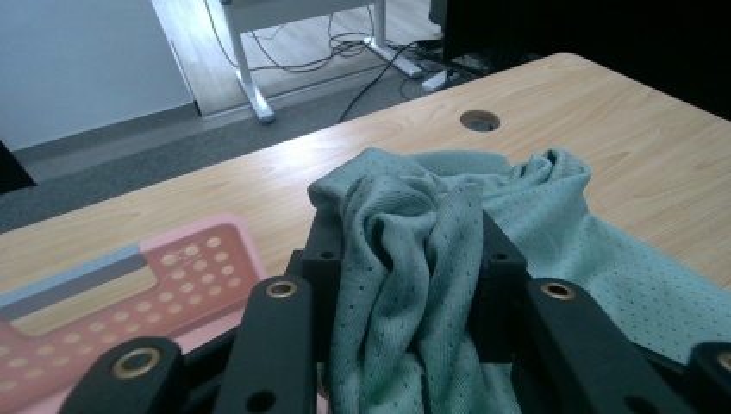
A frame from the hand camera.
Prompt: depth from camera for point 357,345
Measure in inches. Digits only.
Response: 3.0

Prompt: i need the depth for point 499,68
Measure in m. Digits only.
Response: 1.652

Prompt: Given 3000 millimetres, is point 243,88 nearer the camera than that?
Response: yes

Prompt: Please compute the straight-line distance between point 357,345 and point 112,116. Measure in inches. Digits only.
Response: 72.4

